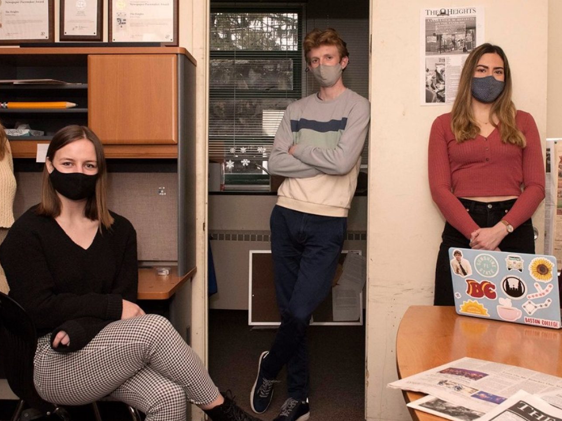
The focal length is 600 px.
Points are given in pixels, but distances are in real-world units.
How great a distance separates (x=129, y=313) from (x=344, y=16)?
4.04 m

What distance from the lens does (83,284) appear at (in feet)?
6.73

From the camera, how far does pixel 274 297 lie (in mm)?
4277

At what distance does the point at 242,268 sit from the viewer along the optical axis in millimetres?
4783

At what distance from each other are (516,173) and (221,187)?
2835 millimetres

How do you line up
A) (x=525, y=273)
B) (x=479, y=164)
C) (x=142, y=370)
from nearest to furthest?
1. (x=525, y=273)
2. (x=142, y=370)
3. (x=479, y=164)

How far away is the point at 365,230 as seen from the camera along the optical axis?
4.70 meters

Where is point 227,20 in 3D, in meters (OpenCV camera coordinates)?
(-0.47, -1.67, 5.23)

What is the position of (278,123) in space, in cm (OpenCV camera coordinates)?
(-2, -76, 522)

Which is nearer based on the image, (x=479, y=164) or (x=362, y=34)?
(x=479, y=164)

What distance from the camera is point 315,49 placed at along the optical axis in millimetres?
2642

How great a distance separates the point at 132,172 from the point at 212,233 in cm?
194

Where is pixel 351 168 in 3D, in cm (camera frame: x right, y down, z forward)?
(31, -19, 261)

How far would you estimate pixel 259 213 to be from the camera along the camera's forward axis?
15.5 feet

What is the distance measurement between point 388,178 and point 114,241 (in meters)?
1.30

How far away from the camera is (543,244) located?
9.13 ft

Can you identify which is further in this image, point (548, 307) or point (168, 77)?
point (168, 77)

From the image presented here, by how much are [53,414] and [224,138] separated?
3397 mm

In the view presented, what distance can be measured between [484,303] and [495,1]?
5.35 feet

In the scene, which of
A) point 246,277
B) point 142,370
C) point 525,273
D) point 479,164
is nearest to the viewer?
point 525,273

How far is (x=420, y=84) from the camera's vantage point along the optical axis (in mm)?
2752

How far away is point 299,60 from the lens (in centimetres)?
522
